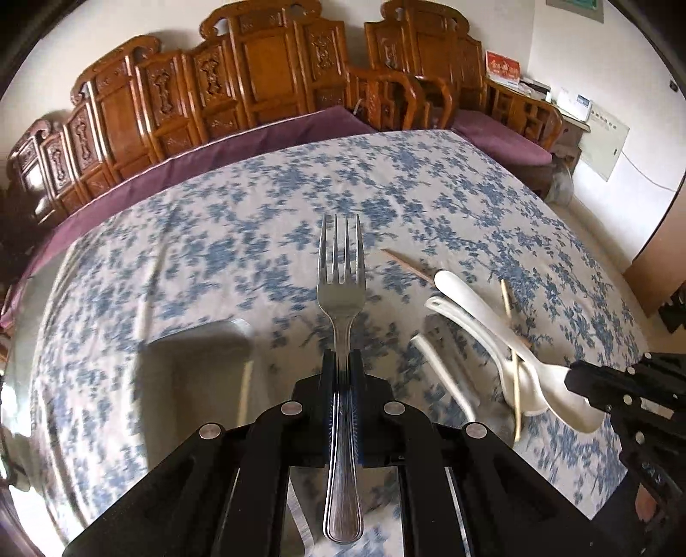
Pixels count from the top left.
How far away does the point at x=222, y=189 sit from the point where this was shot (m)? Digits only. 0.425
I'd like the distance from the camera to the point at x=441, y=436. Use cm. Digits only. 7.0
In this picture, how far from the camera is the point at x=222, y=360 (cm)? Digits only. 23.4
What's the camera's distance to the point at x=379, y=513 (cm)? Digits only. 15.9
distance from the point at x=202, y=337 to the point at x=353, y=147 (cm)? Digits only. 46.9
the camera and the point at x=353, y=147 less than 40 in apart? yes
